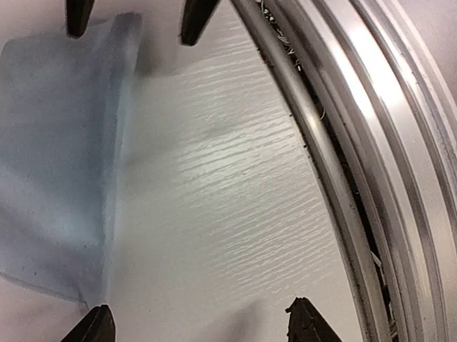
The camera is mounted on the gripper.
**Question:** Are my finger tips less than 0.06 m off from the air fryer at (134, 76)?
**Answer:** Not in the image.

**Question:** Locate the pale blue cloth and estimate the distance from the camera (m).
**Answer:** (52, 168), 0.124 m

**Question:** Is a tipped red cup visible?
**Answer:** No.

